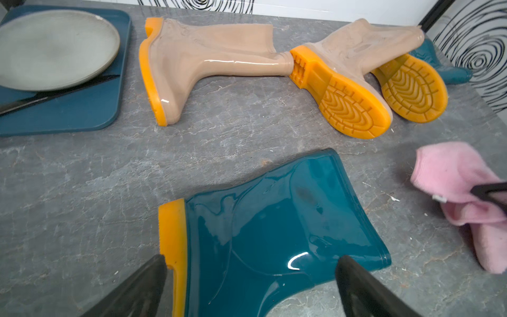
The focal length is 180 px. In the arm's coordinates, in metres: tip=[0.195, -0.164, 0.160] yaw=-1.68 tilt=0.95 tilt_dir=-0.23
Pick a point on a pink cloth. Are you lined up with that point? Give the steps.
Pink cloth: pixel (451, 168)
Going straight down, the gripper lands at: (235, 258)
Offset right in the picture ≈ 0.326 m
Offset up in the picture ≈ 0.114 m
Picture right, in the arm's axes = (cos(yaw), sin(yaw)) = (cos(-1.68), sin(-1.68)) = (-0.109, -0.994)
Picture up, in the arm's axes = (-sin(yaw), cos(yaw)) = (0.994, -0.109)
Move = offset right × picture right + offset up × picture up = 0.326 × (-0.109, -0.994) + 0.114 × (0.994, -0.109) = (0.078, -0.336) m
New position = tip + move = (0.195, -0.164) + (0.078, -0.336) = (0.273, -0.500) m
Distance to move = √(0.078² + (-0.336)²) = 0.345 m
Lined up (within 0.02 m)? 0.345 ≥ 0.02, so no
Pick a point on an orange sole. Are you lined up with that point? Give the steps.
Orange sole: pixel (352, 110)
Going straight down, the gripper lands at: (235, 258)
Offset right in the picture ≈ 0.194 m
Offset up in the picture ≈ 0.212 m
Picture right, in the arm's axes = (cos(yaw), sin(yaw)) = (cos(-1.68), sin(-1.68)) = (-0.109, -0.994)
Picture up, in the arm's axes = (-sin(yaw), cos(yaw)) = (0.994, -0.109)
Move = offset right × picture right + offset up × picture up = 0.194 × (-0.109, -0.994) + 0.212 × (0.994, -0.109) = (0.190, -0.216) m
New position = tip + move = (0.195, -0.164) + (0.190, -0.216) = (0.385, -0.380) m
Distance to move = √(0.190² + (-0.216)²) = 0.288 m
Lined up (within 0.02 m)? 0.288 ≥ 0.02, so no
